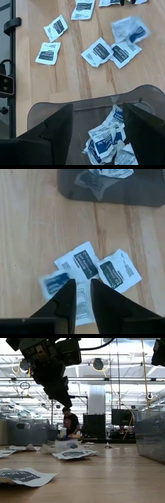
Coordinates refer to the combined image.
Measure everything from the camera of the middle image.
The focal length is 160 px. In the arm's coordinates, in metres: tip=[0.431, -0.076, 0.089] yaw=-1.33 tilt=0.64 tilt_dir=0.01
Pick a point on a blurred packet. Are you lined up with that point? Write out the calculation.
Blurred packet: at (55, 284)
Where the gripper would land if it went straight down: (63, 291)
Offset right in the image ~ -0.010 m
Offset up in the image ~ 0.008 m
Image right, in the arm's axes = (cos(yaw), sin(yaw)) = (cos(-1.33), sin(-1.33)) = (0.238, -0.971)
Image up, in the arm's axes = (-sin(yaw), cos(yaw)) = (0.971, 0.238)
Move = offset right * image right + offset up * image up = -0.010 * (0.238, -0.971) + 0.008 * (0.971, 0.238) = (0.005, 0.012) m
Goal = tip + move = (0.431, -0.076) + (0.005, 0.012) = (0.436, -0.064) m
Length of the move = sqrt(0.005**2 + 0.012**2) = 0.013 m
Lined up (within 0.02 m)? 0.013 < 0.02, so yes
